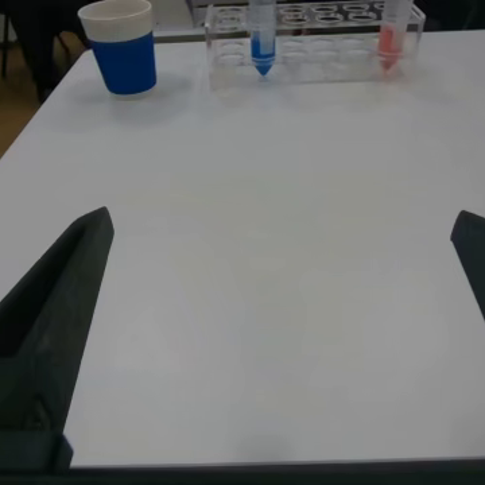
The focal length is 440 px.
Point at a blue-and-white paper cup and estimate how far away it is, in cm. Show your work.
Pixel: (116, 20)
Edges: (94, 49), (153, 45)
Apparent span = √((153 - 94)² + (49 - 45)²) = 59 px
Physical span ≈ 6.2 cm
Depth = focal length × physical span / apparent span = 440 × 6.2 / 59 = 46.2 cm
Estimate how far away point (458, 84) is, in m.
0.498
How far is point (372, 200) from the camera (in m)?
0.349
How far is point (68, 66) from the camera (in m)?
2.542
